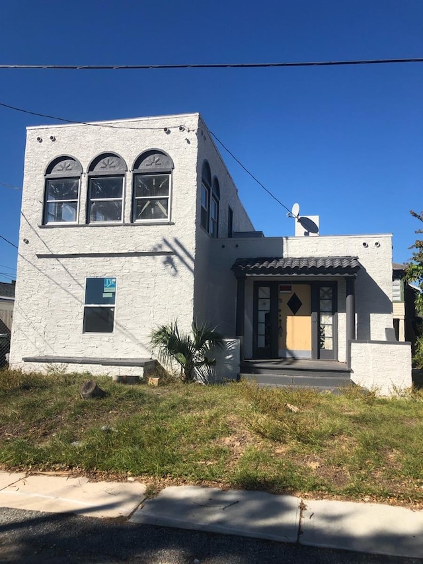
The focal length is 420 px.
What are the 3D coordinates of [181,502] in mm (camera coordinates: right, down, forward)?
(-314, 2302, 4422)

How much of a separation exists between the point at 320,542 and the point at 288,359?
8.27m

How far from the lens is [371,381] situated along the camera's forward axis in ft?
31.9

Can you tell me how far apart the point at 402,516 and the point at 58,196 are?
442 inches

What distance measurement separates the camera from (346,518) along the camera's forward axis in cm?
405

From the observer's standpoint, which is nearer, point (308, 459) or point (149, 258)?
point (308, 459)

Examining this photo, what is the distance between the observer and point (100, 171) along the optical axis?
466 inches

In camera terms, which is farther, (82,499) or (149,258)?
(149,258)

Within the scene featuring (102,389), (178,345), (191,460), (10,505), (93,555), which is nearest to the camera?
(93,555)

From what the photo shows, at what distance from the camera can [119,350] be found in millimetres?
11070

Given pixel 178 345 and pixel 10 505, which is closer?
pixel 10 505

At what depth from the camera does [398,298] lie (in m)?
24.3

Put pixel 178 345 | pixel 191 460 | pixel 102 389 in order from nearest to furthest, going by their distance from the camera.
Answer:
pixel 191 460 < pixel 102 389 < pixel 178 345

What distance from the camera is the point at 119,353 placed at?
11.1 metres

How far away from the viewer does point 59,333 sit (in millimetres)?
11469

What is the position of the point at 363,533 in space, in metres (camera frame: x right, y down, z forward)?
(1.36, 2.24, 3.78)

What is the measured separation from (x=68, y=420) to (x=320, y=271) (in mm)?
7188

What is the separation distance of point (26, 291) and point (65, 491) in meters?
8.13

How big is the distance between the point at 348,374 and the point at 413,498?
574 centimetres

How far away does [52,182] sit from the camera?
40.0 ft

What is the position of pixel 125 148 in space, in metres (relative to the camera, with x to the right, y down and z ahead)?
(-2.36, -3.69, 11.71)

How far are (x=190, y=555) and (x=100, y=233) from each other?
926 cm

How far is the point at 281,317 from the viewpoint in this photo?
1221 centimetres
